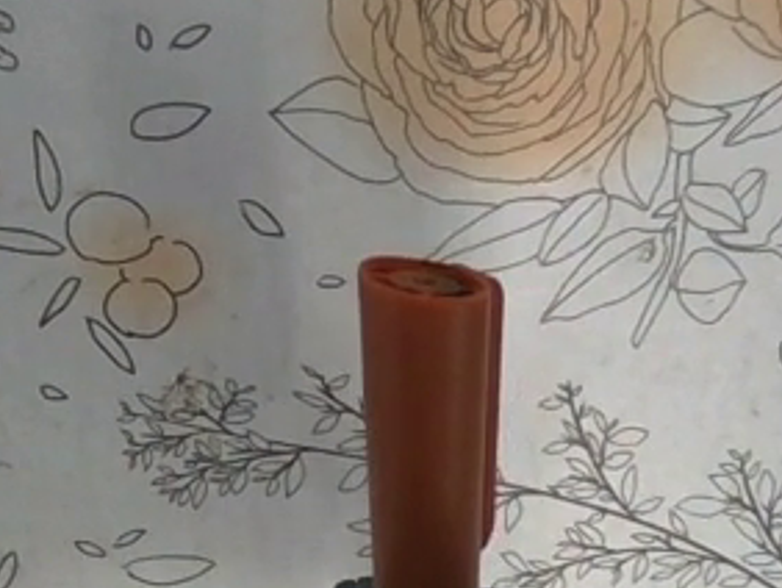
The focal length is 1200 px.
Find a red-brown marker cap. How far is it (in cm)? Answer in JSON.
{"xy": [431, 306], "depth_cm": 10.3}
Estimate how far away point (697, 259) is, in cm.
14.9
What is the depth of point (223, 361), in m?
0.14
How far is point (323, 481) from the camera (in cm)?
15.4
